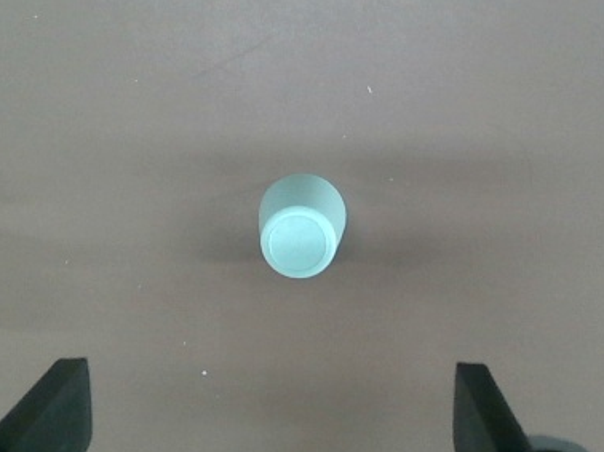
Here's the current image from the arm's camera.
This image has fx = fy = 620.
Input: Distance between end-effector fingertips and the green cup at (299, 226)?
[A] 14.7cm
[B] 20.8cm
[C] 41.8cm
[D] 29.5cm
Output: [D] 29.5cm
